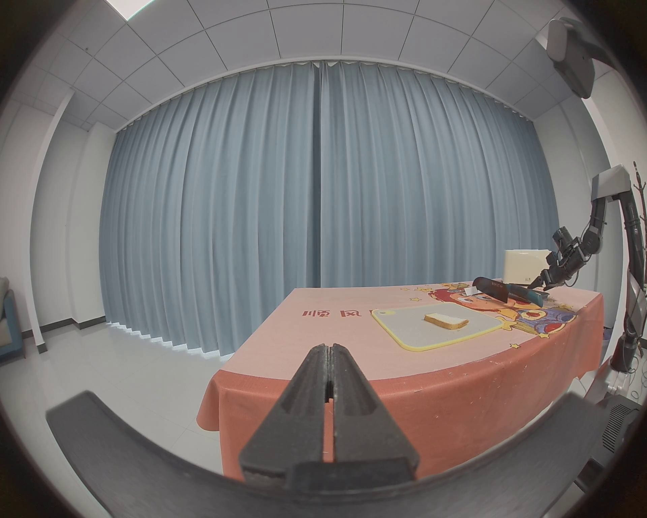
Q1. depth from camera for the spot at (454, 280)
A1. about 1.25 meters

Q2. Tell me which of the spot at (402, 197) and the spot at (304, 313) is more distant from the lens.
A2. the spot at (402, 197)

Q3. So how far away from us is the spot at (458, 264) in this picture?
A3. about 1.25 meters

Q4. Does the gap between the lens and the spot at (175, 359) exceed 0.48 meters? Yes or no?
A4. yes

